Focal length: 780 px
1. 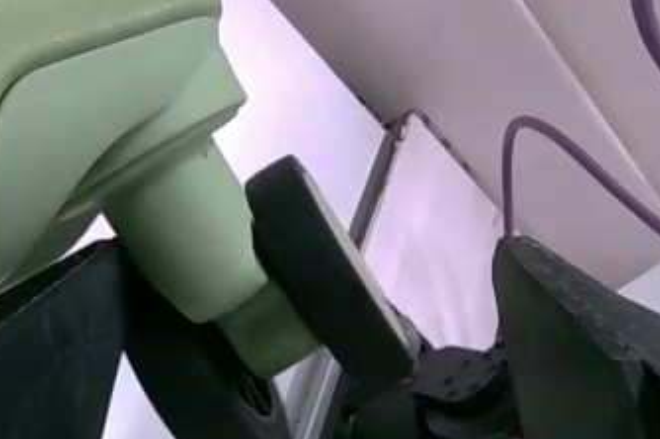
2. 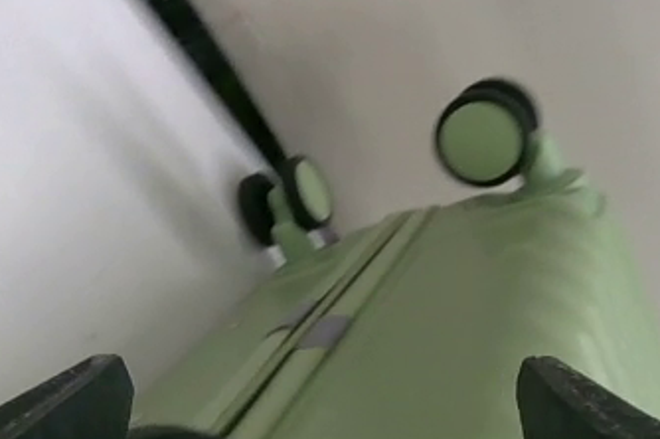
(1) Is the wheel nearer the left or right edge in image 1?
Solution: left
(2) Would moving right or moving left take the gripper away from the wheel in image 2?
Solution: left
